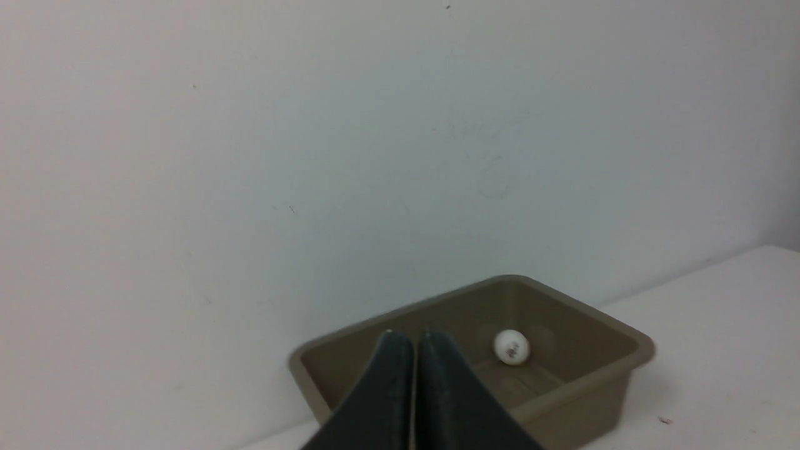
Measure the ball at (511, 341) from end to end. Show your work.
Physical size ≈ 3.6 cm
Edge pixels: (511, 329), (511, 364)
Size in the image = 364 − 329 = 35 px
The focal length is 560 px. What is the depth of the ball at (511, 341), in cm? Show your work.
Depth = focal length × physical size / size in the image = 560 × 3.6 / 35 = 57.6 cm
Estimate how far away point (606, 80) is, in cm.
60.4
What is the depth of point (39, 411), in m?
0.481
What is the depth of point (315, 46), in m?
0.486
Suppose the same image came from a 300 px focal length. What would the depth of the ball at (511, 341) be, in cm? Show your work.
Depth = focal length × physical size / size in the image = 300 × 3.6 / 35 = 30.9 cm
